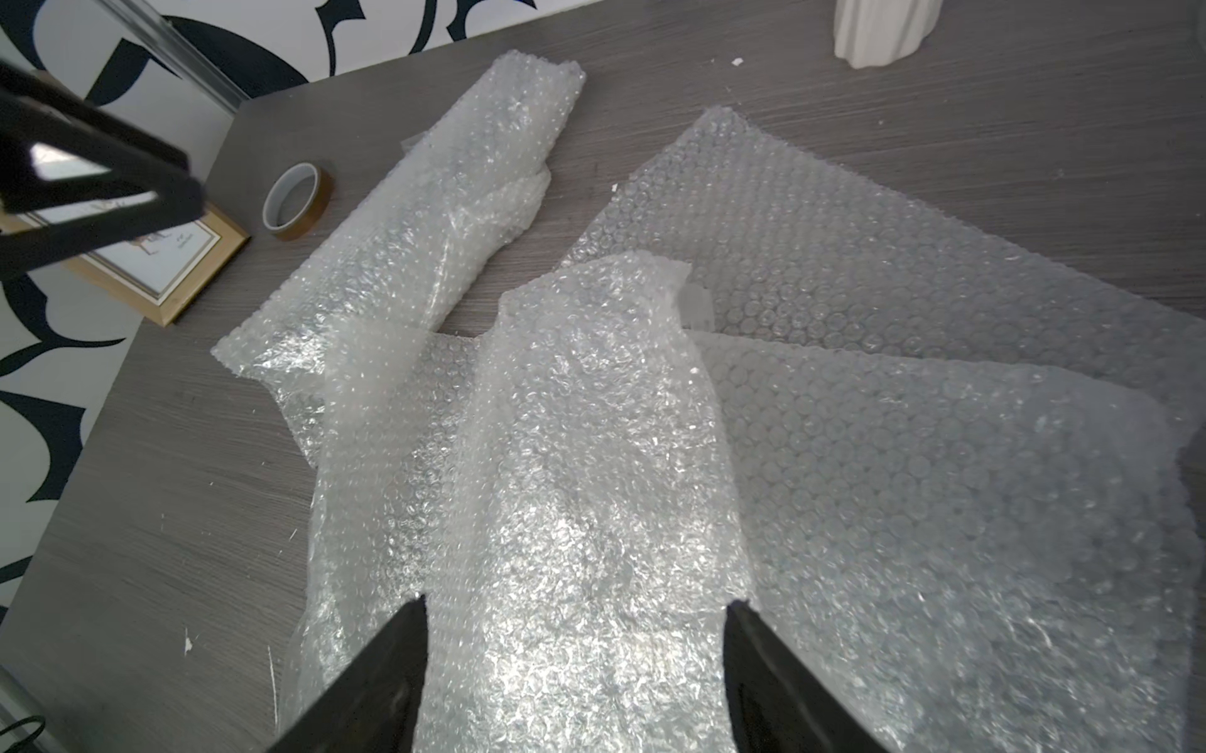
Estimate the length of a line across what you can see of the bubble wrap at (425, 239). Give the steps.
Real size ≈ 30.3 cm
Endpoints: (274, 393), (583, 79)
Size in pixels = √((583 - 274)² + (393 - 79)²) = 441 px
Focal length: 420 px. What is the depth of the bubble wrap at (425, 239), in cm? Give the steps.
Distance from the camera = focal length × real size / size in pixels = 420 × 30.3 / 441 = 28.9 cm
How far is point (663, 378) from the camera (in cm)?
21.0
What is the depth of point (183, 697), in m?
0.343
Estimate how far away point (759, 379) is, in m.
0.239
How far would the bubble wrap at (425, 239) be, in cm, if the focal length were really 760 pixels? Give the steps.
Distance from the camera = focal length × real size / size in pixels = 760 × 30.3 / 441 = 52.2 cm
